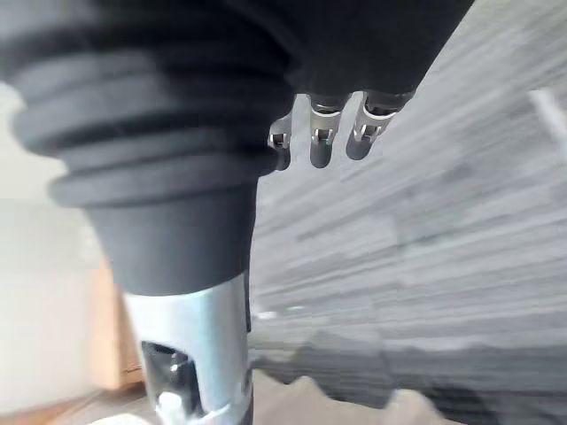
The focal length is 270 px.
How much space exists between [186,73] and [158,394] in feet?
0.264

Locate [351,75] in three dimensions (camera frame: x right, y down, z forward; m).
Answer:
(0.025, -0.048, 0.088)

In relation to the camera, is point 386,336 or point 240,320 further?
point 386,336

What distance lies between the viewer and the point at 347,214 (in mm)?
765

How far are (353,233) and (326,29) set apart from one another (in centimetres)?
71.8

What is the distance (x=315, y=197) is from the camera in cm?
84.4

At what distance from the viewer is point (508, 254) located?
1.689 feet

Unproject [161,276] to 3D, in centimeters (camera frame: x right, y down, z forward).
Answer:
(-2.7, 1.3, 6.3)

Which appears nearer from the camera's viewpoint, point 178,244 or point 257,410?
point 178,244

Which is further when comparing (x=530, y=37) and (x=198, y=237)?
(x=530, y=37)

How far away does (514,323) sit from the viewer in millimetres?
499

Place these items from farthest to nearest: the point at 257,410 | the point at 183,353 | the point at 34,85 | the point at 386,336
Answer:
the point at 386,336 → the point at 257,410 → the point at 183,353 → the point at 34,85

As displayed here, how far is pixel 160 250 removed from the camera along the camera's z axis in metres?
0.060

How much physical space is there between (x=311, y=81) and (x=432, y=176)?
639 millimetres

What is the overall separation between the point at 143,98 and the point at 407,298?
70.2 cm

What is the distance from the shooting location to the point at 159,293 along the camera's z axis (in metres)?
0.065

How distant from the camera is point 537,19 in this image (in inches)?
19.47

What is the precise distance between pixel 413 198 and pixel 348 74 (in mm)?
636

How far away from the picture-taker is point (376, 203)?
707mm

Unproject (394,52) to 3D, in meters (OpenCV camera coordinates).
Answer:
(0.035, -0.051, 0.080)

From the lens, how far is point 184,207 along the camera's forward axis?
0.057m

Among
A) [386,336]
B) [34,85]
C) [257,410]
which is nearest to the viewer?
[34,85]
